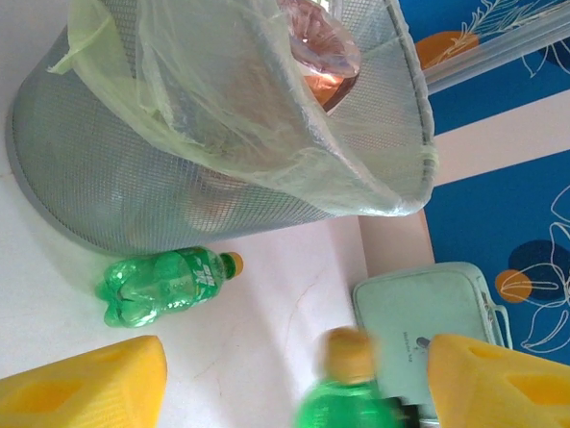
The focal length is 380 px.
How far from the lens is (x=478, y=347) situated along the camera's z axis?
8.1 cm

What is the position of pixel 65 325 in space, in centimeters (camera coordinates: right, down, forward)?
(-18.6, 9.5, 32.1)

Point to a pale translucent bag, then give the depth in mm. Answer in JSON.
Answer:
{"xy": [184, 89], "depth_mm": 166}

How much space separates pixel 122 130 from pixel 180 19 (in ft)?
0.34

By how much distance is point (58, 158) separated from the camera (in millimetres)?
274

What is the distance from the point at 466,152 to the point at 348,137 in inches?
20.75

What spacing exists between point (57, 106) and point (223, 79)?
174mm

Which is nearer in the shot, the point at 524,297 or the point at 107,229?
the point at 107,229

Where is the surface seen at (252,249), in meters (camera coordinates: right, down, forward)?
(-0.046, 0.050, 0.534)

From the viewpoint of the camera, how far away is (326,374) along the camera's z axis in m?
0.20

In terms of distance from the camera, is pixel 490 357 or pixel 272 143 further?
pixel 272 143

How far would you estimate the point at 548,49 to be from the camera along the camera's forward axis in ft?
2.34

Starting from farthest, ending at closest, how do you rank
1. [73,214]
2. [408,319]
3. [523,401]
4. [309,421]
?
[408,319] → [73,214] → [309,421] → [523,401]

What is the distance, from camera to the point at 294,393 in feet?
1.74

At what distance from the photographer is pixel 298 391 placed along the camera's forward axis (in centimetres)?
53.7

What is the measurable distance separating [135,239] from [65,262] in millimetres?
73

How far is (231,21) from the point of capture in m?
0.13

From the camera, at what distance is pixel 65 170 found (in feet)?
0.90
